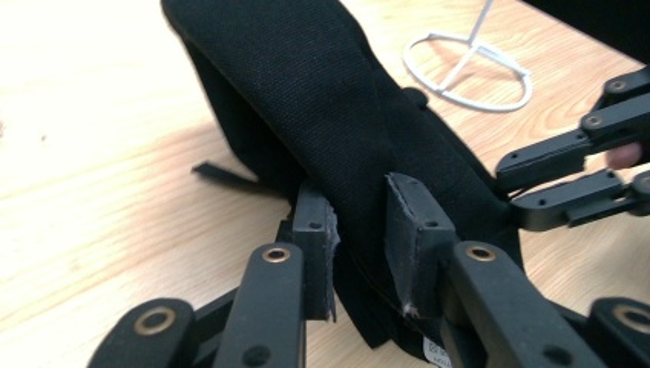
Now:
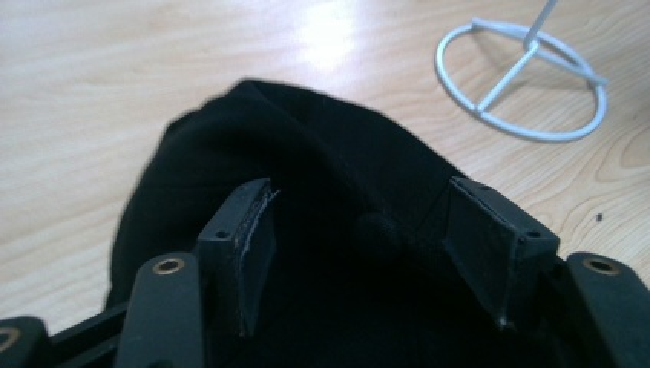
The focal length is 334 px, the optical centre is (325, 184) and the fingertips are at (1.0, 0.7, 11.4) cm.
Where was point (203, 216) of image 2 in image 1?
[263, 108]
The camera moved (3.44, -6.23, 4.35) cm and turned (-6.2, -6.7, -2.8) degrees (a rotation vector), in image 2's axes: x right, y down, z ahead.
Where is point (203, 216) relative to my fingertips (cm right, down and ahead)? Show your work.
Match in image 1: (263, 108)
Lens distortion: small
With the camera's turn undone = (263, 108) rotated by (6.2, 6.7, 2.8) degrees = (306, 68)
Parallax in y = 68 − 216 = -148 px
Pixels from centre = 68 − 184 = -116 px
Depth = (focal length × move down − pixels from centre × move ahead) ÷ parallax = (334 × (-6.23) − (-116) × 4.35) ÷ (-148) = (-2080.82 − (-504.6)) ÷ (-148) = -1576.22 ÷ (-148) = 10.7 cm
Right of the camera = (x − centre x) × depth ÷ focal length = (203 − 325) × 10.7 ÷ 334 = -3.9 cm
Down from the camera = (y − centre y) × depth ÷ focal length = (216 − 184) × 10.7 ÷ 334 = 1.0 cm
Offset = (right, down, depth) − fingertips = (-3.9, 1.0, 10.7) − (1.0, 0.7, 11.4) = (-4.9, 0.3, -0.7) cm
Would closing now pinch that exact spot? maybe
